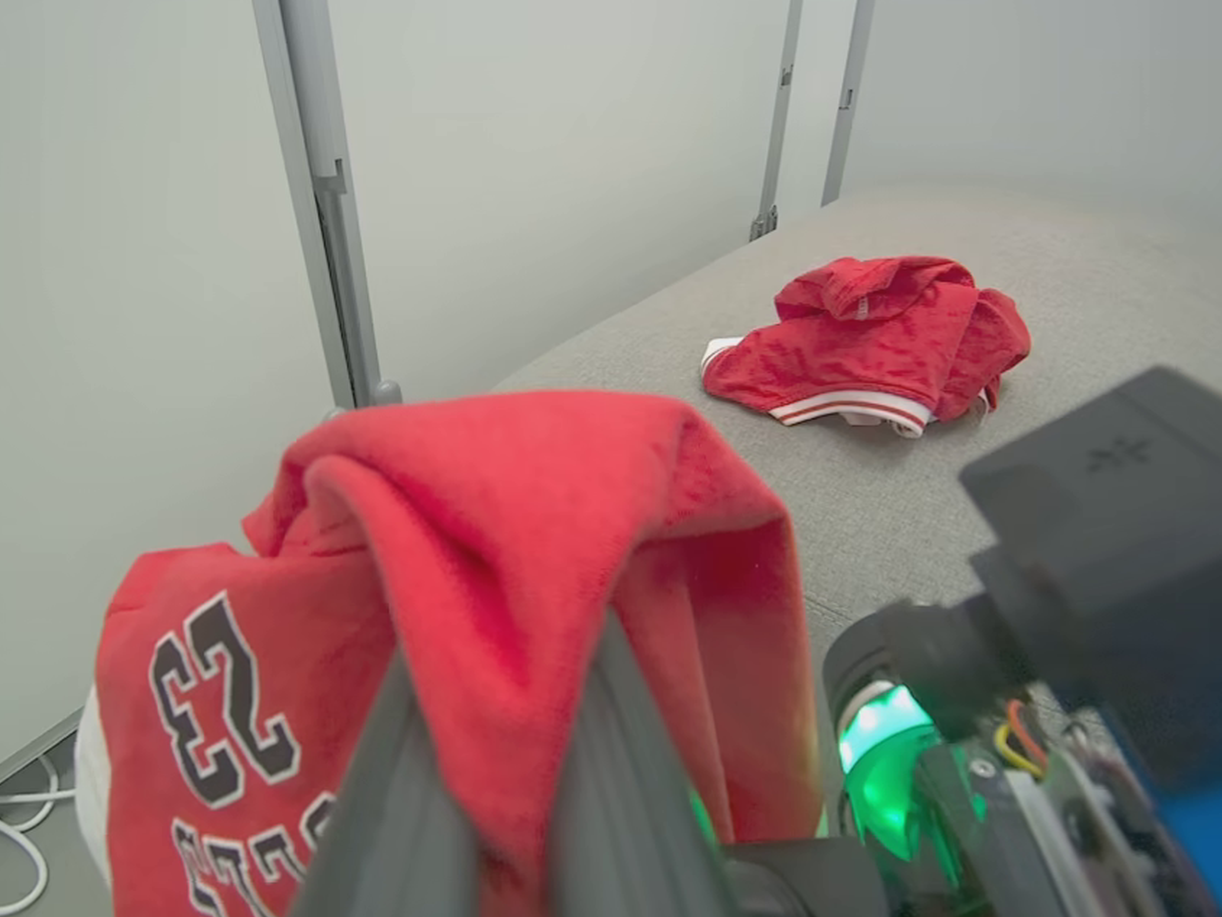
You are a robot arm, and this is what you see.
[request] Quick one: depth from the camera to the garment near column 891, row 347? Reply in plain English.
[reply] Relative to the camera, the garment near column 891, row 347 sits at a depth of 18.0 in.
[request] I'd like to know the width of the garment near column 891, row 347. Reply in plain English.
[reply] The physical width of the garment near column 891, row 347 comes out to 4.1 in.
